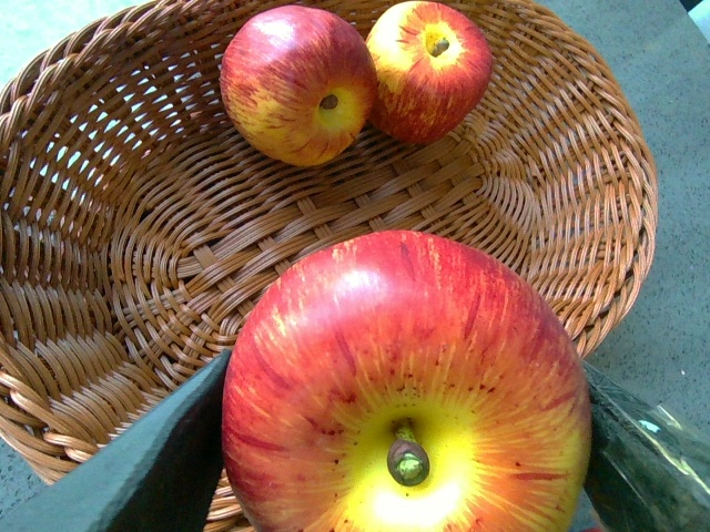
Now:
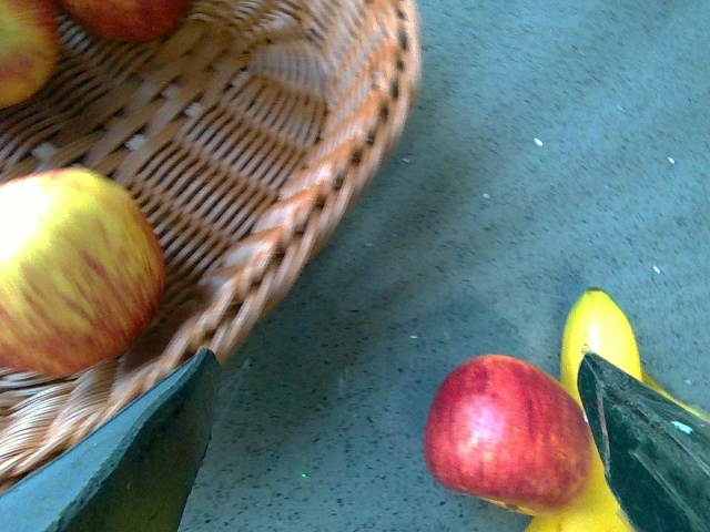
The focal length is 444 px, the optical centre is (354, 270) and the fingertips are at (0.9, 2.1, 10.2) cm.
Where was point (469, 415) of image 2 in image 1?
out of view
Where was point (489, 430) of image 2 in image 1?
out of view
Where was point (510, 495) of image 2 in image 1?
out of view
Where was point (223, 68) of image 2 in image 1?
[459, 185]
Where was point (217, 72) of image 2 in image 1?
[454, 187]
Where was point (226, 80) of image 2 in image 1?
[460, 196]
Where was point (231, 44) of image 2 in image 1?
[470, 167]
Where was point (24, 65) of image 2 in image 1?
[342, 142]
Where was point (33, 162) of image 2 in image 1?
[296, 210]
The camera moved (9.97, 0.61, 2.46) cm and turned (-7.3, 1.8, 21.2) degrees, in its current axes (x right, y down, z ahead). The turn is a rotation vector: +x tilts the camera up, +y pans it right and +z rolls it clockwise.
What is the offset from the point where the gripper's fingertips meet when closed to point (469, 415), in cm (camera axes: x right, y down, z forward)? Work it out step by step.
Same point in image 1: out of view, so can't triangulate
Estimated depth ≈ 18.5 cm
Right of the camera = (x − centre x) × depth ÷ focal length = (469 − 354) × 18.5 ÷ 444 = 4.8 cm
Down from the camera = (y − centre y) × depth ÷ focal length = (415 − 270) × 18.5 ÷ 444 = 6.0 cm
From the fingertips = (right, down, depth) − fingertips = (4.8, 6.0, 18.5) − (0.9, 2.1, 10.2) = (3.9, 3.9, 8.3) cm
Between the fingers? no
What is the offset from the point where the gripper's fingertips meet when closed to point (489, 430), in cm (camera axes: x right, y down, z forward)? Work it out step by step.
Same point in image 1: out of view, so can't triangulate
Estimated depth ≈ 17.8 cm
Right of the camera = (x − centre x) × depth ÷ focal length = (489 − 354) × 17.8 ÷ 444 = 5.4 cm
Down from the camera = (y − centre y) × depth ÷ focal length = (430 − 270) × 17.8 ÷ 444 = 6.4 cm
From the fingertips = (right, down, depth) − fingertips = (5.4, 6.4, 17.8) − (0.9, 2.1, 10.2) = (4.5, 4.3, 7.6) cm
Between the fingers? no
